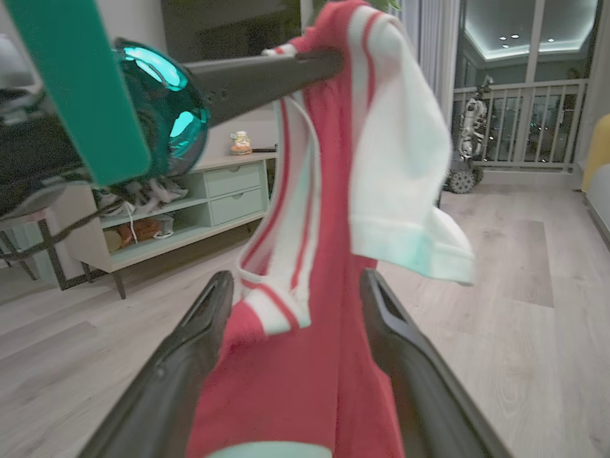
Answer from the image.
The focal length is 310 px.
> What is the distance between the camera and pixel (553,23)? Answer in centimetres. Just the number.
313
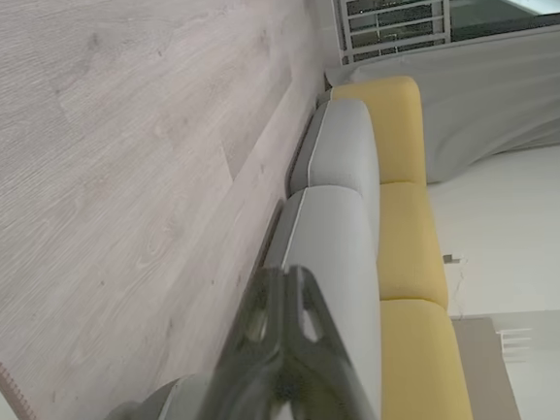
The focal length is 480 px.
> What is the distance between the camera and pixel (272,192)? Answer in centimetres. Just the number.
195
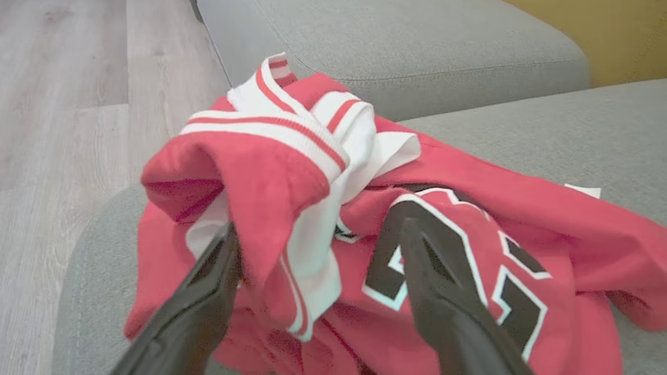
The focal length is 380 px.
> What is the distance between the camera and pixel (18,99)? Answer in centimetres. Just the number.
106
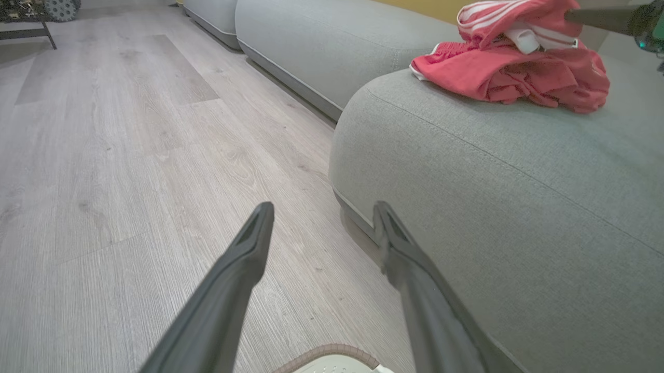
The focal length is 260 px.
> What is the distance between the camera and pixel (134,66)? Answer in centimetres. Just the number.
132
